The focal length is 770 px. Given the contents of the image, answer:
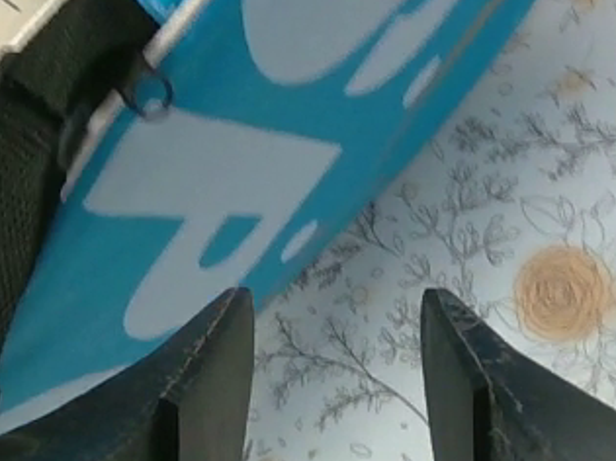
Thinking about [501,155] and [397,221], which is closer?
[501,155]

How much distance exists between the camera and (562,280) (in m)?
0.303

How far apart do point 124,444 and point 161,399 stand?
0.050 feet

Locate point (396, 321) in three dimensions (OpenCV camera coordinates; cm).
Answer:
(4.0, 4.1, 34.5)

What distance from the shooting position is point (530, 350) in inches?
11.95

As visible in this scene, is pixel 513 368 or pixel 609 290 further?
pixel 609 290

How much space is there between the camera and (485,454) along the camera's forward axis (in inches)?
3.40

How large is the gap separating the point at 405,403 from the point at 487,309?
5.4 cm

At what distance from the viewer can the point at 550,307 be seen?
0.303 meters

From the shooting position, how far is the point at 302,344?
374 millimetres

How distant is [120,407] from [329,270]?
288 mm

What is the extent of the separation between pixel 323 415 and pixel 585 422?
283 millimetres

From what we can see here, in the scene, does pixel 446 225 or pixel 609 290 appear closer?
pixel 609 290

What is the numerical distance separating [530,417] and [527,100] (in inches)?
10.75

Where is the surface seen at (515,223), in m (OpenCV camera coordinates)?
(0.088, -0.003, 0.322)

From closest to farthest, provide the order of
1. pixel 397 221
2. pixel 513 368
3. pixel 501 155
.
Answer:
pixel 513 368 → pixel 501 155 → pixel 397 221

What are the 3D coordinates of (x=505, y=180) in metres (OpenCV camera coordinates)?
(0.086, -0.022, 0.330)

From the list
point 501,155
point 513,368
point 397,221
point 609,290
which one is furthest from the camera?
point 397,221

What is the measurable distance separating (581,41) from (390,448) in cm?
19.5

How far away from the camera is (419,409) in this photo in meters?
0.319

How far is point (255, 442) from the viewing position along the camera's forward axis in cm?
37.6

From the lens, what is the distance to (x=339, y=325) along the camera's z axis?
36.4 cm

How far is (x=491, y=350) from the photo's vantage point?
10.7 cm
